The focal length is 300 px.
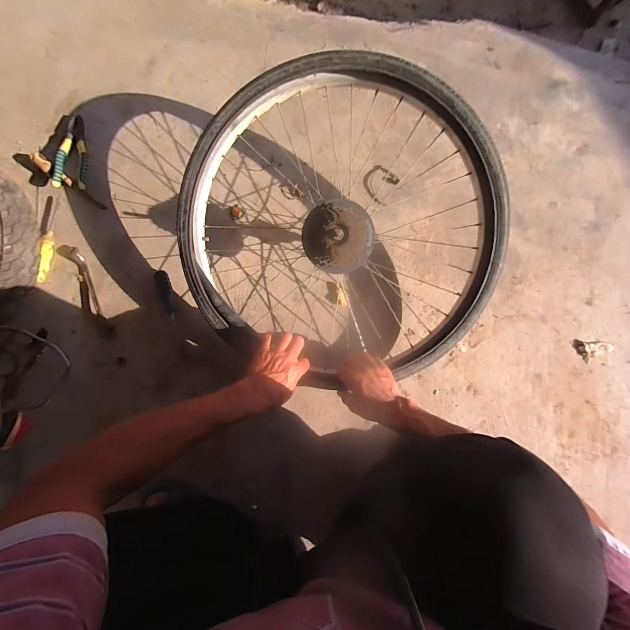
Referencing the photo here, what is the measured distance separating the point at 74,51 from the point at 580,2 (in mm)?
1466

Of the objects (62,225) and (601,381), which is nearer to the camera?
(601,381)

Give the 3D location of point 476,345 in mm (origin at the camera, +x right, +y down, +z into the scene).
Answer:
(332, 62, 609)

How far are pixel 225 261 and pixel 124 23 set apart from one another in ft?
2.32

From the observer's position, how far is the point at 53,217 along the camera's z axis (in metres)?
0.72

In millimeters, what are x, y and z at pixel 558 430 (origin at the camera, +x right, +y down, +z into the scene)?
(485, 229, 590)

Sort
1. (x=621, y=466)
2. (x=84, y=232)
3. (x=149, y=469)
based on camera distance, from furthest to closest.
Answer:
1. (x=84, y=232)
2. (x=621, y=466)
3. (x=149, y=469)

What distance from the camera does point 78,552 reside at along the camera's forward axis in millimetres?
238

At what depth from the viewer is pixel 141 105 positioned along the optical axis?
73.8 centimetres

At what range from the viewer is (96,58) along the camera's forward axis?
0.74 meters

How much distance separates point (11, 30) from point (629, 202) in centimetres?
154.9

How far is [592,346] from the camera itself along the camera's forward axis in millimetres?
593

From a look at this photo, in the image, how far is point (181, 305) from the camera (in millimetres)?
667

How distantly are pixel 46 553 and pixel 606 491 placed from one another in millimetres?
841

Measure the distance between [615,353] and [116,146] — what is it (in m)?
1.20

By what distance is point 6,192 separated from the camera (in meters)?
0.59

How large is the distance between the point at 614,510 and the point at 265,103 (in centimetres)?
98.7

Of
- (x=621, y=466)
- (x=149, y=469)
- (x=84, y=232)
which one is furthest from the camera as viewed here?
(x=84, y=232)

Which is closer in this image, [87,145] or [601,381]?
[601,381]

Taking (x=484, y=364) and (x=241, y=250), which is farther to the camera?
(x=241, y=250)

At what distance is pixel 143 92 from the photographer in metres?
0.74

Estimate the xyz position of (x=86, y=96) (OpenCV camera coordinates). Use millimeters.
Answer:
(-578, -553, 750)

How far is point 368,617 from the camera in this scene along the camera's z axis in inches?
9.64
